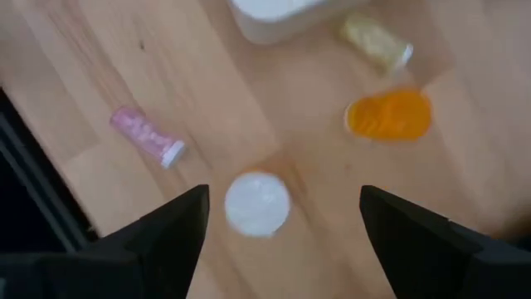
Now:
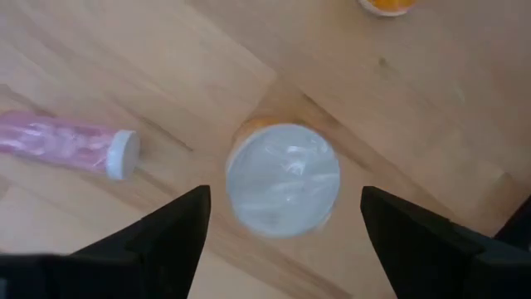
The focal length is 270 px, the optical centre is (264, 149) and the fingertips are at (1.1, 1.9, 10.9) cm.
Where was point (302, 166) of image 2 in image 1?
[271, 199]
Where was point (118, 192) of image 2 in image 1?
[159, 176]
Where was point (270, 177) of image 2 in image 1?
[253, 198]
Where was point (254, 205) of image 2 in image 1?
[239, 210]
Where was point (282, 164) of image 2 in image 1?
[261, 194]
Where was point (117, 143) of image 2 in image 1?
[174, 147]
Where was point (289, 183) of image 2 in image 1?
[262, 205]
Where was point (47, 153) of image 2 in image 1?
[132, 134]
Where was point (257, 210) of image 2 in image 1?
[240, 215]
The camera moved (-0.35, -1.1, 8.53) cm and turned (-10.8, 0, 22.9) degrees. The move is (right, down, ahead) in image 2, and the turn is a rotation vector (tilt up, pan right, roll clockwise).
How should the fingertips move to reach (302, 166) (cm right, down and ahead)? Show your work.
In image 1: (271, 199)
Lens distortion: small
Without the rotation = (271, 199) rotated by (10.8, 0, -22.9) degrees = (280, 142)
Disparity in y = 142 - 166 = -24 px
Pixels from centre = 142 - 149 = -7 px
Depth = (focal length * move down - pixels from centre * move ahead) / disparity = (270 * (-1.1) - (-7) * 8.53) / (-24) = (-297 - (-59.71)) / (-24) = -237.29 / (-24) = 9.9 cm
Right of the camera = (x - centre x) * depth / focal length = (302 - 264) * 9.9 / 270 = 1.4 cm
Down from the camera = (y - centre y) * depth / focal length = (166 - 149) * 9.9 / 270 = 0.6 cm
From the fingertips = (right, down, depth) - fingertips = (1.4, 0.6, 9.9) - (1.1, 1.9, 10.9) = (0.3, -1.3, -1.0) cm
Between the fingers? maybe
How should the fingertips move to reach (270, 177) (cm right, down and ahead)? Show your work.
In image 1: (253, 198)
Lens distortion: small
Without the rotation = (253, 198) rotated by (10.8, 0, -22.9) degrees = (263, 148)
Disparity in y = 148 - 177 = -29 px
Pixels from centre = 148 - 149 = -1 px
Depth = (focal length * move down - pixels from centre * move ahead) / disparity = (270 * (-1.1) - (-1) * 8.53) / (-29) = (-297 - (-8.53)) / (-29) = -288.47 / (-29) = 9.9 cm
Right of the camera = (x - centre x) * depth / focal length = (270 - 264) * 9.9 / 270 = 0.2 cm
Down from the camera = (y - centre y) * depth / focal length = (177 - 149) * 9.9 / 270 = 1.0 cm
From the fingertips = (right, down, depth) - fingertips = (0.2, 1.0, 9.9) - (1.1, 1.9, 10.9) = (-0.9, -0.9, -1.0) cm
Between the fingers? maybe
